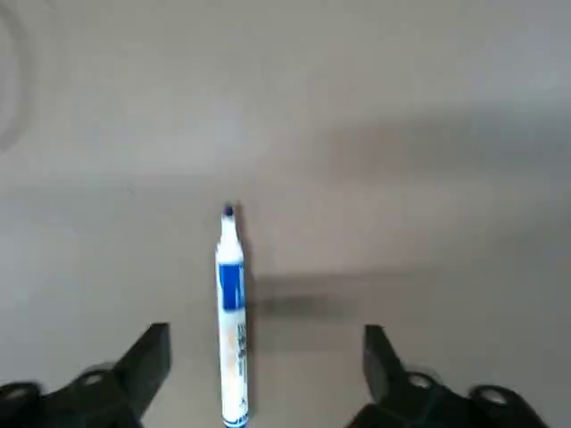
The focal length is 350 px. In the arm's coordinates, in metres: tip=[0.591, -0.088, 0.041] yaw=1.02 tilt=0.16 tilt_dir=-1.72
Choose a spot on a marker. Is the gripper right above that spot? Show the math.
Marker: pixel (230, 293)
Where the gripper would land: (284, 294)
Gap right in the image ~ -0.026 m
Gap up in the image ~ 0.005 m
Image right, in the arm's axes = (cos(yaw), sin(yaw)) = (cos(1.02), sin(1.02)) = (0.523, 0.852)
Image up, in the arm's axes = (-sin(yaw), cos(yaw)) = (-0.852, 0.523)
Move = gap right * image right + gap up * image up = -0.026 * (0.523, 0.852) + 0.005 * (-0.852, 0.523) = (-0.018, -0.020) m
New position = tip + move = (0.591, -0.088) + (-0.018, -0.020) = (0.573, -0.108) m
Distance to move = sqrt((-0.018)**2 + (-0.020)**2) = 0.027 m
Lined up (within 0.02 m)? 0.027 >= 0.02, so no
